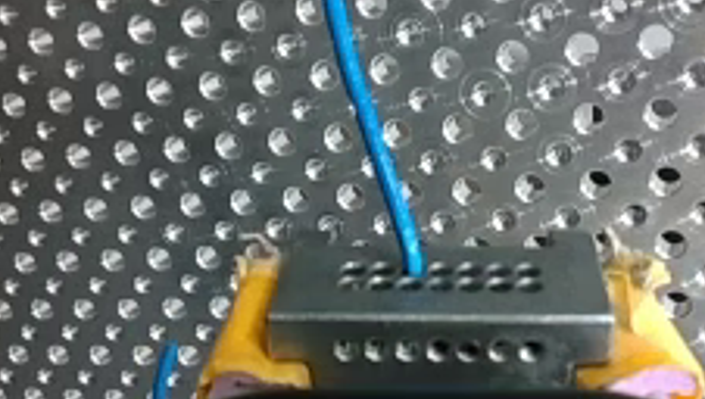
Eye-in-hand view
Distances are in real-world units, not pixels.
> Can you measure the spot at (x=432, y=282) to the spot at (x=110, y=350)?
27.6 centimetres
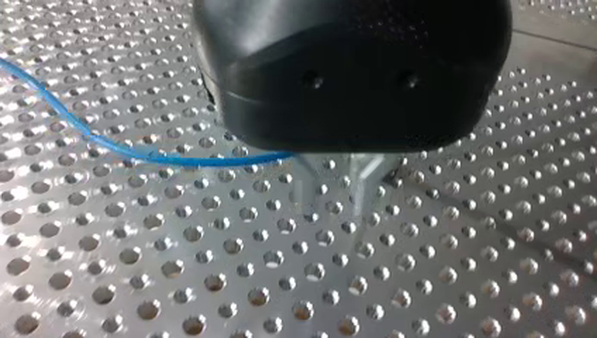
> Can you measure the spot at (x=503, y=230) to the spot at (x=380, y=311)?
8.7 centimetres
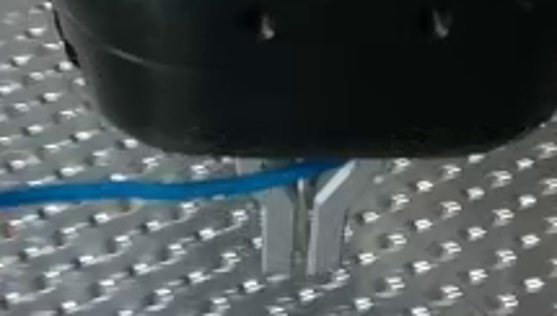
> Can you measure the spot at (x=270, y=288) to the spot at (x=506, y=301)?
8.4 centimetres
